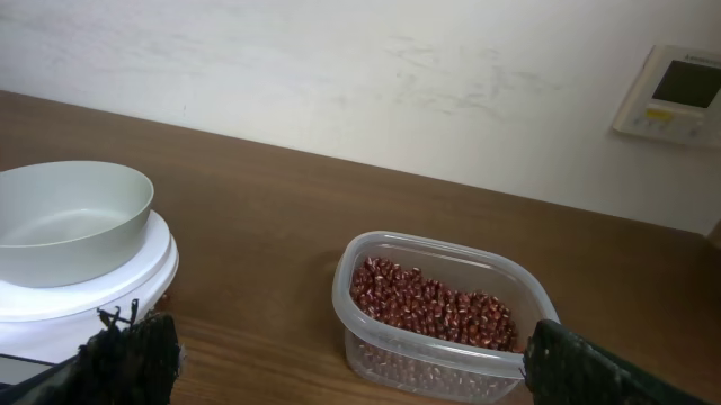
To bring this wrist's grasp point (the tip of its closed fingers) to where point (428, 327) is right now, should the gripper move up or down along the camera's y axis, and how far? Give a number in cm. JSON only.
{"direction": "down", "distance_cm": 5.7}

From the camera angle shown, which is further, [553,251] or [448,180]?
[448,180]

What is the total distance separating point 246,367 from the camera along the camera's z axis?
10.47 inches

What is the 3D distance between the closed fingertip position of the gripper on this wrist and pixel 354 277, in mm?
193

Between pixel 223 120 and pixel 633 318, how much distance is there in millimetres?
638

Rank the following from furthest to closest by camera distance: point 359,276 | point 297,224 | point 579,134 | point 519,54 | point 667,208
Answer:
point 667,208 → point 579,134 → point 519,54 → point 297,224 → point 359,276

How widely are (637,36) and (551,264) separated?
0.339 m

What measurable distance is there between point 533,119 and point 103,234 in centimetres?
56.9

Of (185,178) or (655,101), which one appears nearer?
(185,178)

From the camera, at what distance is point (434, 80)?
557 millimetres

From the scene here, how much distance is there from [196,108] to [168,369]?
0.613m

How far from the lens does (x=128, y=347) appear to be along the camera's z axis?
75mm

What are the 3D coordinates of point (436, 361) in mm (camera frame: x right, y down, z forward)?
(49, 98, 223)

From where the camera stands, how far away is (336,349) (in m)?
0.293

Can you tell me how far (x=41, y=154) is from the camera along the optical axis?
1.566 ft

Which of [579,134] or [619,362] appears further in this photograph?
[579,134]

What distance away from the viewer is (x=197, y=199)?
1.465ft

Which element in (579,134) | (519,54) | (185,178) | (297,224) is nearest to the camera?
(297,224)

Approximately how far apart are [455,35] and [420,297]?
1.323 feet

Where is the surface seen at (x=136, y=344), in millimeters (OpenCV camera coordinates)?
(-47, 31, 78)

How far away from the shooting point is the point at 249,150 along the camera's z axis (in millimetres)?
601

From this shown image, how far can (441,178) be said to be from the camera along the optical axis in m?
0.631

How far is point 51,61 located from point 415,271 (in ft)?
2.323

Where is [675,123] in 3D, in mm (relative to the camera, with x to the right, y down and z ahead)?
(472, -116, 537)

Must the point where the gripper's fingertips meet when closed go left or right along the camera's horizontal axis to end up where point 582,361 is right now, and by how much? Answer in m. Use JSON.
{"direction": "right", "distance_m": 0.046}

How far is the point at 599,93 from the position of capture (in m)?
0.536

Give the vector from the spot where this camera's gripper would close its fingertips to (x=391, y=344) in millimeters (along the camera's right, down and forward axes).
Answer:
(21, 53, 128)
